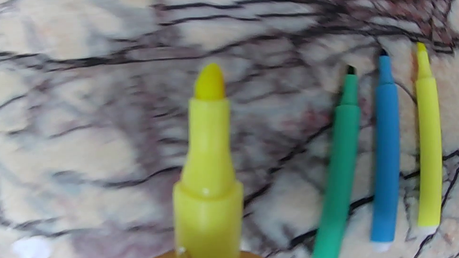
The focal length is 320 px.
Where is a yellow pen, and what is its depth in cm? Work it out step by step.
Position in the image: (207, 194)
Edges: (173, 192), (242, 192)
Size in the image = 242 - 173 = 69 px
Actual size ≈ 1.4 cm
Depth = focal length * actual size / size in the image = 320 * 1.4 / 69 = 6.5 cm
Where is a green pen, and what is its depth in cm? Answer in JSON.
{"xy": [346, 124], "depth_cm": 16.3}
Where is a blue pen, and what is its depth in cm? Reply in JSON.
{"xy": [388, 110], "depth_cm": 16.2}
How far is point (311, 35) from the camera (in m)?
0.194
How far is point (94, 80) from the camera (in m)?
0.201
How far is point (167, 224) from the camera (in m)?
0.169
